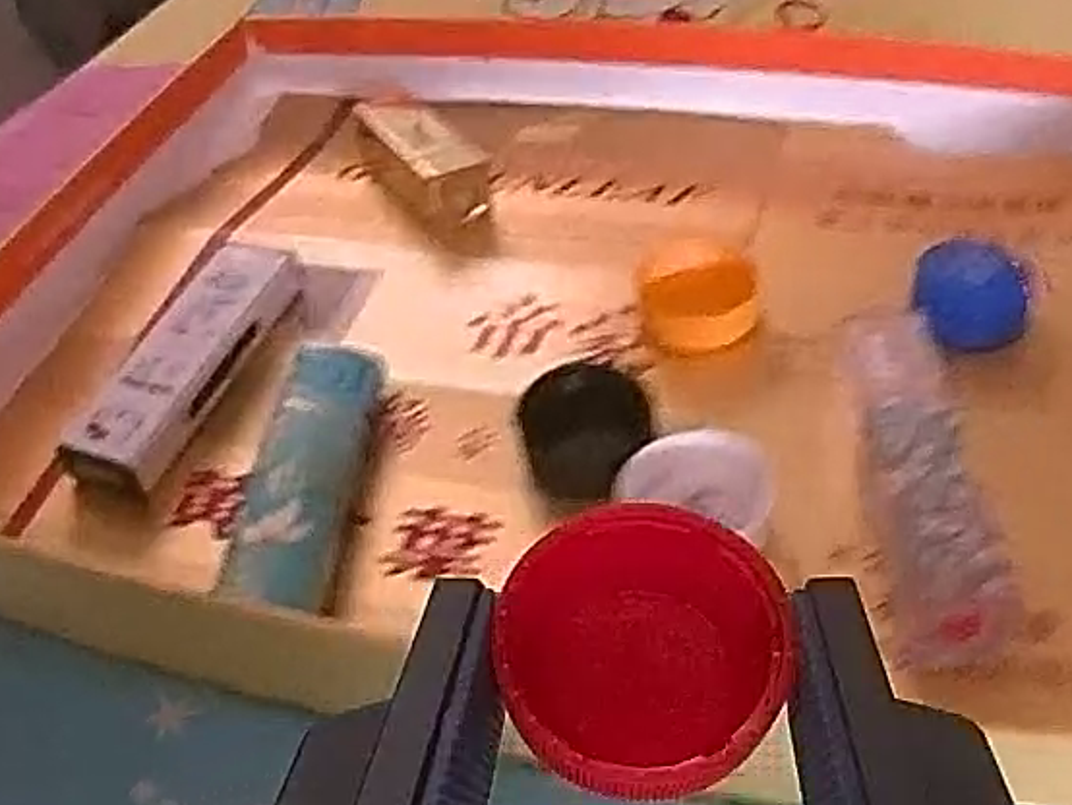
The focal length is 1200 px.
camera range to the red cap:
5 in
